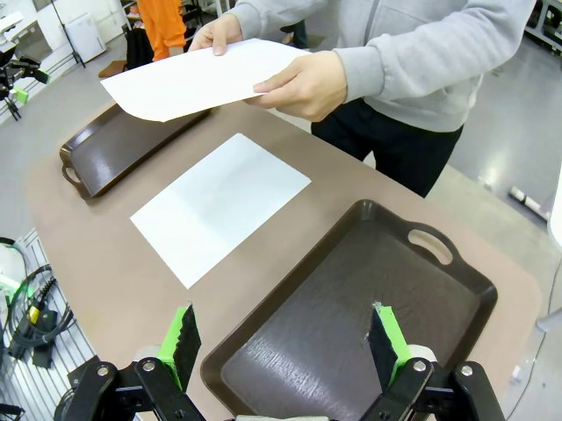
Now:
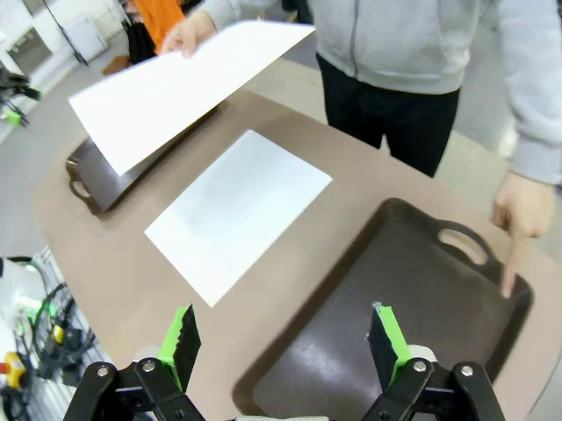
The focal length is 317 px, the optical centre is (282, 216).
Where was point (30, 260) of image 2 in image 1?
[13, 242]
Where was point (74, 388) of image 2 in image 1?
[44, 371]
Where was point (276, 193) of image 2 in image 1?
[257, 190]
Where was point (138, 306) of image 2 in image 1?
[117, 286]
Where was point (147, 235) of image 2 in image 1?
[133, 221]
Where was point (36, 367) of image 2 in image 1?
[8, 345]
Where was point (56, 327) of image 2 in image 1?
[32, 308]
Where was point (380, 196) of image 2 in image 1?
[354, 198]
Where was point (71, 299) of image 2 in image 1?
[50, 282]
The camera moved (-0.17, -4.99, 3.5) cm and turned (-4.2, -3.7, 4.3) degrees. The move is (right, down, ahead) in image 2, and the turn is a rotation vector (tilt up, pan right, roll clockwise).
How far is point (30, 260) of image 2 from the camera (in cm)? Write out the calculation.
Match in image 1: (13, 242)
Lens distortion: too large to triangulate
Depth by eye ≈ 74.1 cm
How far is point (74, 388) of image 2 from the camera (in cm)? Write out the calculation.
Match in image 1: (44, 371)
Lens distortion: too large to triangulate
Depth by eye ≈ 57.4 cm
